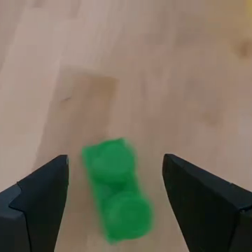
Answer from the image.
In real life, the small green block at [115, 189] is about 0.059 m long.
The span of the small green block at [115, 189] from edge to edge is 0.029 m.
